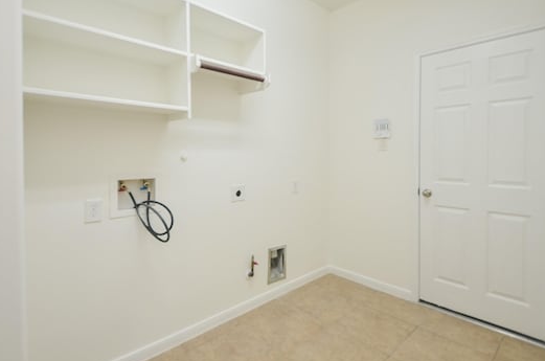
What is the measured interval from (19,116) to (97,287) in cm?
110

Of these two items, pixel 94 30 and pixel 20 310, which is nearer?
pixel 20 310

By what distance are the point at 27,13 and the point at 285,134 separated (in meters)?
1.94

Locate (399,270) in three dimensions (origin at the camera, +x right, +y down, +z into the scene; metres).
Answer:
(1.17, 0.83, 2.74)

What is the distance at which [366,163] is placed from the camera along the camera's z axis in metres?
2.90

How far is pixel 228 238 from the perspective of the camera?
2340 millimetres

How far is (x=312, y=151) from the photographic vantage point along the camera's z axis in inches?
119

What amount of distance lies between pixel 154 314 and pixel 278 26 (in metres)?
2.51

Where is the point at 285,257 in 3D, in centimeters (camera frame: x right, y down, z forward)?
(12, 73, 280)

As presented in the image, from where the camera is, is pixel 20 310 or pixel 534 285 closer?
pixel 20 310

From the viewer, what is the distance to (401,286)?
2.73m

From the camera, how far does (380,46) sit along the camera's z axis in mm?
2729

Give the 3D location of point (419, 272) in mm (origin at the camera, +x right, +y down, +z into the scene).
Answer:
(1301, 806, 2613)

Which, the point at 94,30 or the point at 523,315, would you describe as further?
the point at 523,315

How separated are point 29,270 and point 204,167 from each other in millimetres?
1123

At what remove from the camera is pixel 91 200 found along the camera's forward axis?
1.65 metres

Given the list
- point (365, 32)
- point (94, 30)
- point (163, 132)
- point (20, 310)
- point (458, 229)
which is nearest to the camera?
point (20, 310)

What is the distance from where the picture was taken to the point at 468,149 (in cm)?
228

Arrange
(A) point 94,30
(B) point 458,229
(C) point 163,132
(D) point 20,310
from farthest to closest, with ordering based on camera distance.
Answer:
(B) point 458,229
(C) point 163,132
(A) point 94,30
(D) point 20,310

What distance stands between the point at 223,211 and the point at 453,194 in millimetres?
1857

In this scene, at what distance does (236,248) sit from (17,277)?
1.53m

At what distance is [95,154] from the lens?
1.65 metres

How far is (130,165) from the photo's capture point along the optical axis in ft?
5.86
